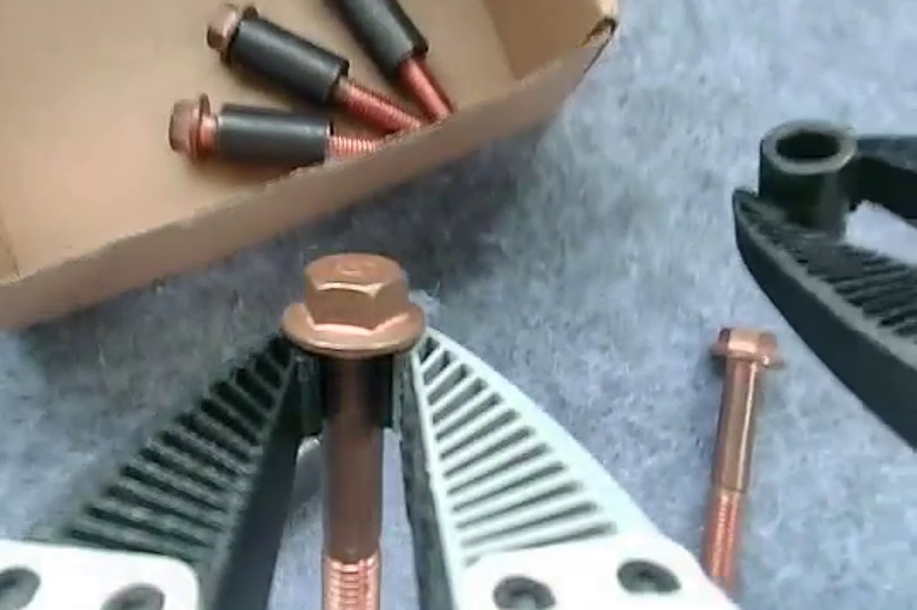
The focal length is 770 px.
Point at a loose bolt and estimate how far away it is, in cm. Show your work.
Location: (733, 445)
Edge pixels: (733, 590), (749, 330)
Apparent size = sqrt((749 - 733)^2 + (590 - 330)^2) = 260 px
Physical size ≈ 7.4 cm
Depth = focal length * physical size / apparent size = 770 * 7.4 / 260 = 21.9 cm
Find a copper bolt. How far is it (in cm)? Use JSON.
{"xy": [351, 358], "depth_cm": 11.4}
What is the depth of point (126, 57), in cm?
26.0
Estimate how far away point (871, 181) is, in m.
0.162
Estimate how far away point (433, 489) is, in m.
0.089
